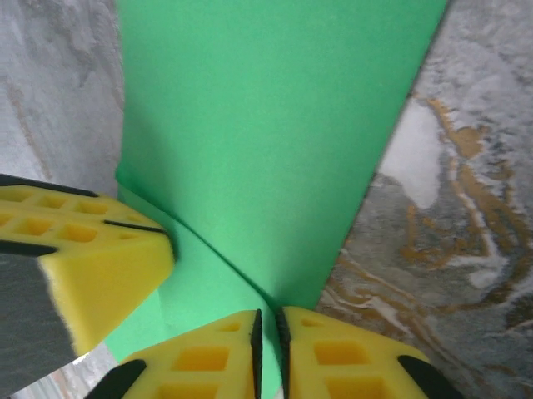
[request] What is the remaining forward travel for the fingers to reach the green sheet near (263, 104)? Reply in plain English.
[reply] The approach-axis offset between the TCP and the green sheet near (263, 104) is 1.6 centimetres.
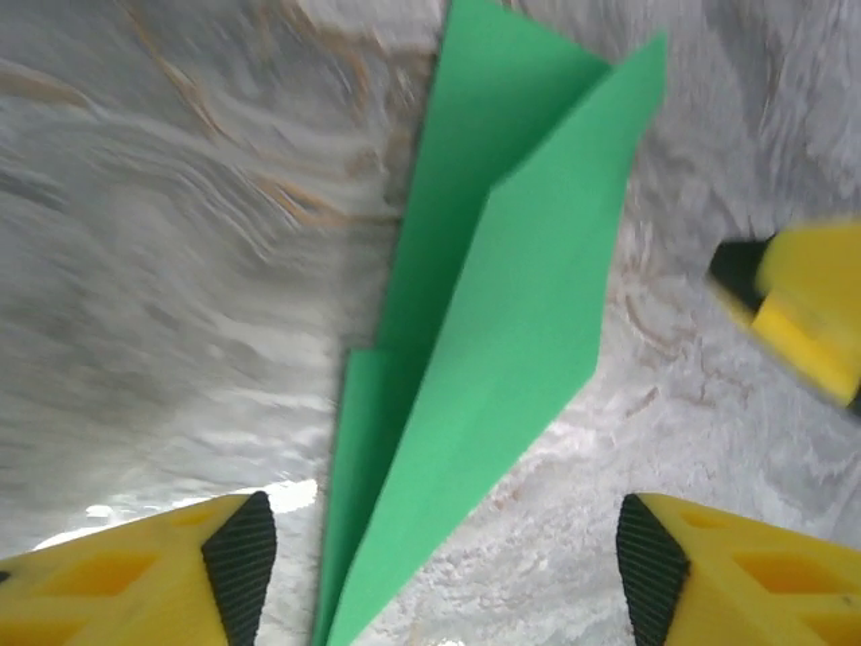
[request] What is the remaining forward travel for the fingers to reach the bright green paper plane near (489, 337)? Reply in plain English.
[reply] The approach-axis offset between the TCP and the bright green paper plane near (489, 337) is 5.8 centimetres.
